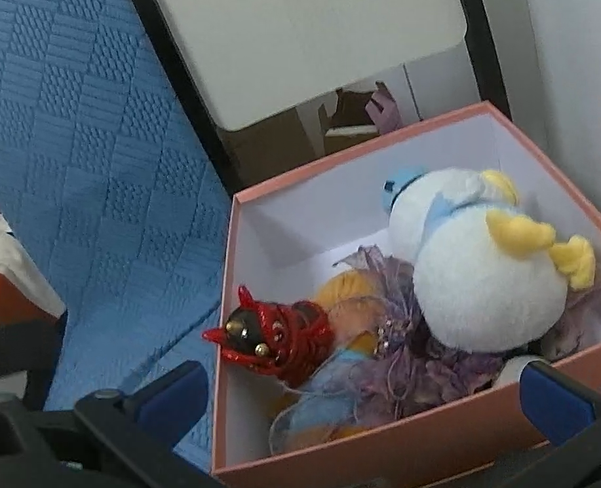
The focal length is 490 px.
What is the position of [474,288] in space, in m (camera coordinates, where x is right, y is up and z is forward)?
(0.113, -0.029, 0.301)

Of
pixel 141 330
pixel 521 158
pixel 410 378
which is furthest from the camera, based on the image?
pixel 141 330

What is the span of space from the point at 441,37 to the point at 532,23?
0.13 meters

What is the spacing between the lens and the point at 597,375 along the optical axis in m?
0.24

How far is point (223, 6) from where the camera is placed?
1.432 feet

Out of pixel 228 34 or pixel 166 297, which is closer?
pixel 228 34

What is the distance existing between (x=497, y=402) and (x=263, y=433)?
0.17 meters

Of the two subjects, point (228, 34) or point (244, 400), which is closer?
point (244, 400)

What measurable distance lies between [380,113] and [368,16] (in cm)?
60.6

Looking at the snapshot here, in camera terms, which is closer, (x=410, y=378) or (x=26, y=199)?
(x=410, y=378)

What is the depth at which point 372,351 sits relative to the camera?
357 mm

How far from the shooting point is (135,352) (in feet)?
1.88

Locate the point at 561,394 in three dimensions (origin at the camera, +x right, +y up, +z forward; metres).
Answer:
(0.059, -0.034, 0.095)

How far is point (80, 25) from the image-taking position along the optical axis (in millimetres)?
451

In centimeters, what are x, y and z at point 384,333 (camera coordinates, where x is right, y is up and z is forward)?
(6.3, -6.8, 35.9)

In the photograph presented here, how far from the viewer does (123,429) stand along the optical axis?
80mm

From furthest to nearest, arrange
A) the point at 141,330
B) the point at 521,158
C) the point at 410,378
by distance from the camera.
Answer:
the point at 141,330
the point at 521,158
the point at 410,378

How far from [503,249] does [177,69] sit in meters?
0.35

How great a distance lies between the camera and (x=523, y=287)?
296 mm

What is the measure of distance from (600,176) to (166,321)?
546 millimetres

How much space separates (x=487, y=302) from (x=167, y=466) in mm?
270

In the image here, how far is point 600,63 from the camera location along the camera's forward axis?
1.256 ft

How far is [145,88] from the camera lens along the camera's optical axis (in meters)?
0.48
